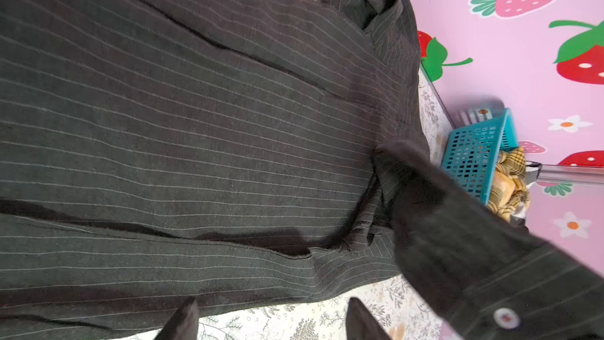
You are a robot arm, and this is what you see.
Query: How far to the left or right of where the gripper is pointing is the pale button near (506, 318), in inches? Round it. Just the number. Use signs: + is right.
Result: 7
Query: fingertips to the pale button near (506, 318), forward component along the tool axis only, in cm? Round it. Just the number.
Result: 6
